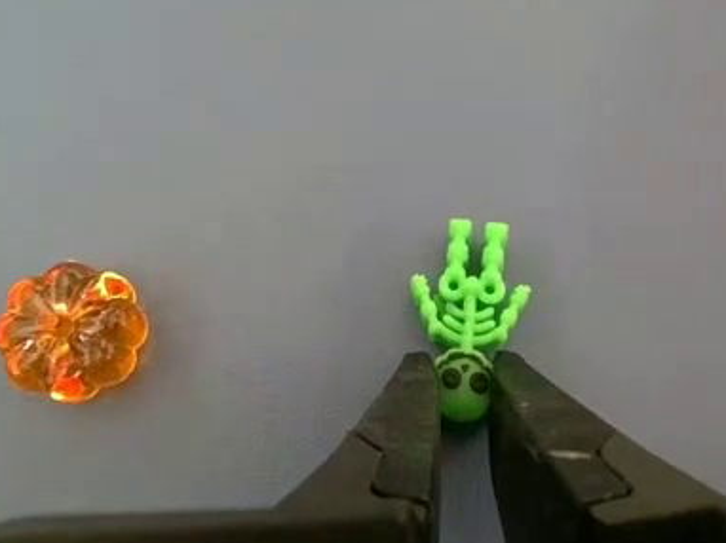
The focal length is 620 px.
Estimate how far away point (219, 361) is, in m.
0.10
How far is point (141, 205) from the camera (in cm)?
11.0
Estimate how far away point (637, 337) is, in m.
0.11
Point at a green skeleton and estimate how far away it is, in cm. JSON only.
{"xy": [464, 310], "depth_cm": 10.4}
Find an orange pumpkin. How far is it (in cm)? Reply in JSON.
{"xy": [75, 329], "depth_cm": 9.7}
